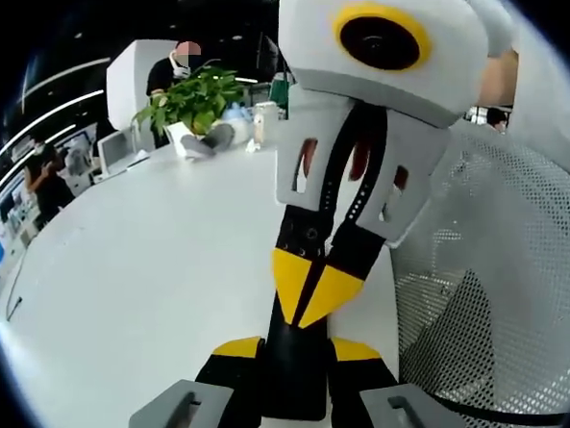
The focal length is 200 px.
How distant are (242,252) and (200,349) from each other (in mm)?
104

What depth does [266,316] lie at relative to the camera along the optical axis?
0.433 ft

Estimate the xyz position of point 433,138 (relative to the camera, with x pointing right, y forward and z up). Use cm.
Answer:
(6.3, 6.7, 3.6)

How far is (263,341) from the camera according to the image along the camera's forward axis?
94 mm

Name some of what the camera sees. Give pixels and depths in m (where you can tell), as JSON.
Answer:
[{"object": "remote", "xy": [293, 386], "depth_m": 0.070}, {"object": "plant", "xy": [191, 95], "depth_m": 0.490}, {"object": "white table", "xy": [144, 279], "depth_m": 0.164}, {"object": "mesh chair", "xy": [499, 279]}]

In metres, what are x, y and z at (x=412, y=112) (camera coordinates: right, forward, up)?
(0.051, 0.064, 0.045)

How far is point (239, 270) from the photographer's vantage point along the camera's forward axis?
0.570 ft

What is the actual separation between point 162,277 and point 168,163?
557 mm

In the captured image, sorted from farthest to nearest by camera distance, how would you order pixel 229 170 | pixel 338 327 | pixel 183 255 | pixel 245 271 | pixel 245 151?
pixel 245 151 → pixel 229 170 → pixel 183 255 → pixel 245 271 → pixel 338 327

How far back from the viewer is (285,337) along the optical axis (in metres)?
0.100

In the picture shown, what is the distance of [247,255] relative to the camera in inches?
7.52

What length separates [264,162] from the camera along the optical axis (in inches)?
18.03

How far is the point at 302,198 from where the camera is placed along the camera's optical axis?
0.089m

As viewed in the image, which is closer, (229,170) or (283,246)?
(283,246)

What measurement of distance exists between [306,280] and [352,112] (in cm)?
8.3

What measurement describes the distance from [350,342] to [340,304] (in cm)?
2.2

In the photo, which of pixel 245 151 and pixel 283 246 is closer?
pixel 283 246

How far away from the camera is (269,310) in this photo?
13.7cm
